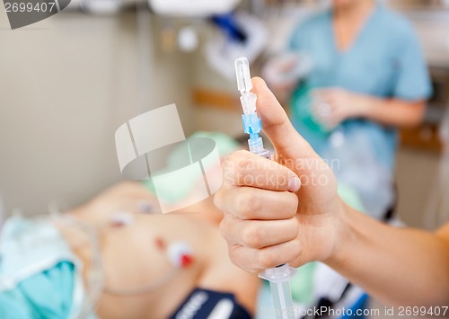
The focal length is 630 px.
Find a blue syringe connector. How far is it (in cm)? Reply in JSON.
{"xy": [253, 132], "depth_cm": 40.3}
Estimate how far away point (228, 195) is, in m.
0.415
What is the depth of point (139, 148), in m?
0.407
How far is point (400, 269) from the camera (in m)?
0.524
